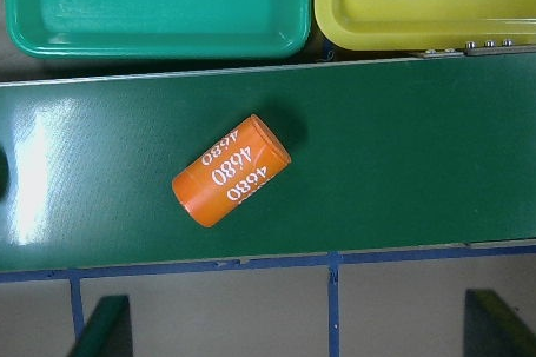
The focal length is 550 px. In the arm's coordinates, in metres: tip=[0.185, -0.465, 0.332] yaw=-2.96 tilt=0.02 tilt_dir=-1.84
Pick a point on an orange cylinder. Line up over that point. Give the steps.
Orange cylinder: pixel (249, 154)
Spot straight below the gripper: (268, 156)
Offset right in the image ≈ -0.014 m
Offset up in the image ≈ 0.001 m
Image right, in the arm's axes = (cos(yaw), sin(yaw)) = (cos(-2.96), sin(-2.96)) = (-0.984, -0.181)
Image up, in the arm's axes = (-sin(yaw), cos(yaw)) = (0.181, -0.984)
Move = offset right · image right + offset up · image up = -0.014 · (-0.984, -0.181) + 0.001 · (0.181, -0.984) = (0.014, 0.002) m
Target = tip + move = (0.185, -0.465) + (0.014, 0.002) = (0.199, -0.463) m
Length of the move = √(0.014² + 0.002²) = 0.014 m
Already lined up (within 0.02 m)? 0.014 < 0.02, so yes
